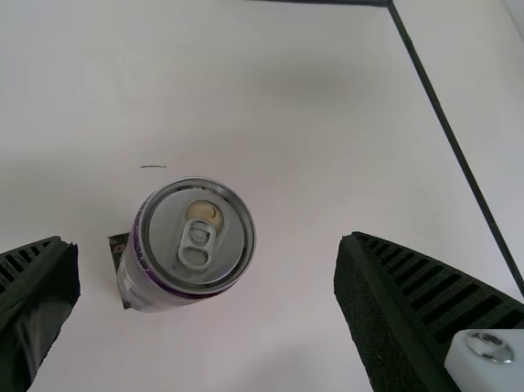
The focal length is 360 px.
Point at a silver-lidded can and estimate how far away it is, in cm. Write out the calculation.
Location: (191, 241)
Opposite edges: (164, 186), (200, 299)
Size in the image = sqrt((200 - 164)**2 + (299 - 186)**2) = 119 px
Physical size ~ 5.3 cm
Distance from the camera = focal length * physical size / size in the image = 360 * 5.3 / 119 = 16.0 cm
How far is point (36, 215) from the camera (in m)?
0.279
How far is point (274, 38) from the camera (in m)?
0.422
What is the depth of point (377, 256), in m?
0.103
